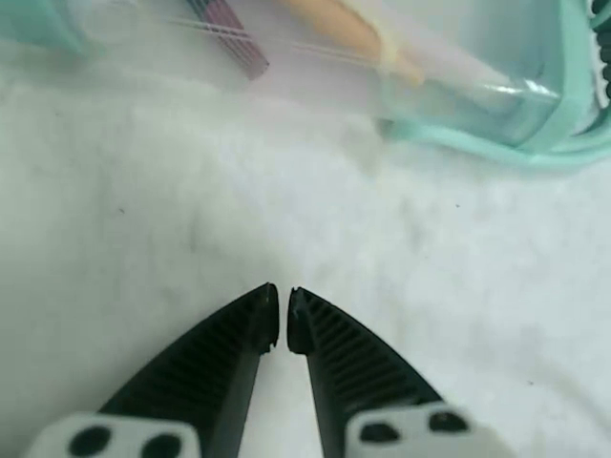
distance camera the point at (500, 312)
(Unit: meters) Tell me briefly.
Close to 0.182 m.
Identify whichever of the point at (300, 338) and the point at (540, 156) lies farther from the camera. Answer in a sentence.
The point at (540, 156) is the more distant one.
Kindly provide the distance between the point at (540, 156) and the point at (226, 185). (Unit: meters) Tell me briefly.
Looks like 0.125 m.
Please report the distance between the lens and the point at (530, 260). (Unit: meters) Answer in a sentence.
That's 0.185 m.
